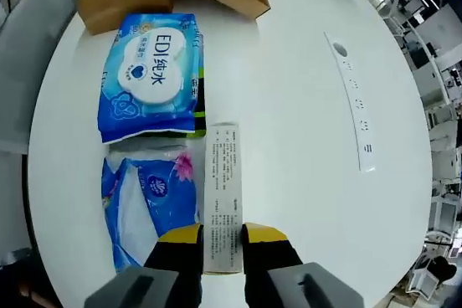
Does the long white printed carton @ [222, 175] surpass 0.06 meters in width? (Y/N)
N
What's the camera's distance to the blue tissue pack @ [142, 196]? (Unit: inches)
Roughly 5.1 inches.
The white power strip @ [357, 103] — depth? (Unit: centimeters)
Around 25.0 centimeters.
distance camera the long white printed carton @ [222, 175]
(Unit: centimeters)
Its depth is about 13.1 centimeters.
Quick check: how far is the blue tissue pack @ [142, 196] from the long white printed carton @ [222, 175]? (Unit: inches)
Best guess: 2.7 inches.
